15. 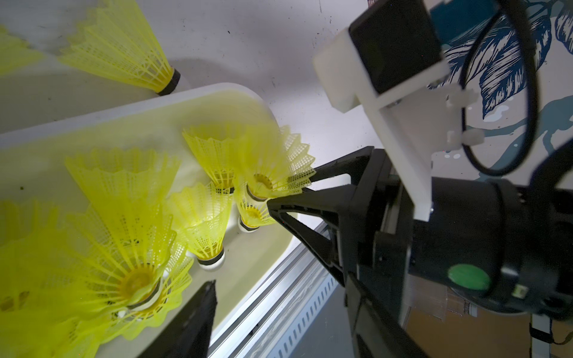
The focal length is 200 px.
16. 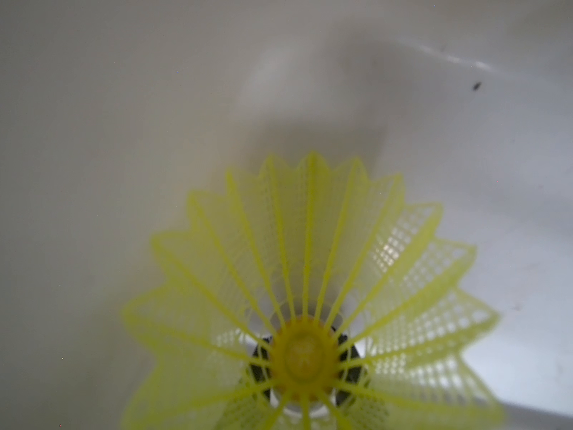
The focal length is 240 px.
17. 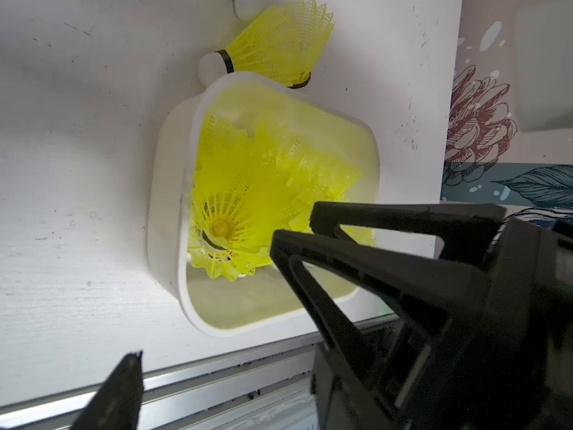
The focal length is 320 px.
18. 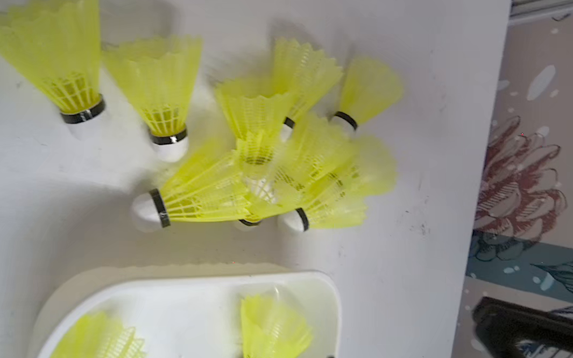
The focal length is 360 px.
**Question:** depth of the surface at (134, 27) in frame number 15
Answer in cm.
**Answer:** 13.2

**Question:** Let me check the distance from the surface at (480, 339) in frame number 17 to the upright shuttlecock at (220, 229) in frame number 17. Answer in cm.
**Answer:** 17.4

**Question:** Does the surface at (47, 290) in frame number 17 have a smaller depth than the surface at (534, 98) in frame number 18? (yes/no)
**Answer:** yes

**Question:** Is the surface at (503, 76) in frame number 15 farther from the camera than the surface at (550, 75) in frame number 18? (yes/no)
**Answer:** no

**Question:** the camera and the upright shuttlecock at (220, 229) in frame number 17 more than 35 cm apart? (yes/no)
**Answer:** no

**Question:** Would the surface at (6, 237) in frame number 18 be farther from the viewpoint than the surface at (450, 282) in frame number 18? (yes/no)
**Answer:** no

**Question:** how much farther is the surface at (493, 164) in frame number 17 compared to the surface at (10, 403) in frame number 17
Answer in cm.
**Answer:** 61.2

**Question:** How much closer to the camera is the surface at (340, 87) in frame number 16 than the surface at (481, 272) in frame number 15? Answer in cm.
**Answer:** 3.2

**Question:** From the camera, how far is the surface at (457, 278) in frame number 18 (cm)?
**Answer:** 67.3

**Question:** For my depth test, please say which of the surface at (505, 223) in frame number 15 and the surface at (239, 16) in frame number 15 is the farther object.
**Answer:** surface at (239, 16) in frame number 15

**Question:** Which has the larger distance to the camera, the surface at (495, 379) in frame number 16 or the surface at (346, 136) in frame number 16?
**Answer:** surface at (495, 379) in frame number 16

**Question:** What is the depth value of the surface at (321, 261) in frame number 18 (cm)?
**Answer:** 40.4

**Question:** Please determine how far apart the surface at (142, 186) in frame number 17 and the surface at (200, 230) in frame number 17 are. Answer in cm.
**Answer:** 5.1

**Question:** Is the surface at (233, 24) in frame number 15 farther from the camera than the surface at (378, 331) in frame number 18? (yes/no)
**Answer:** no

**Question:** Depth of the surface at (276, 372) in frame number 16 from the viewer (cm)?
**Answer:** 9.3

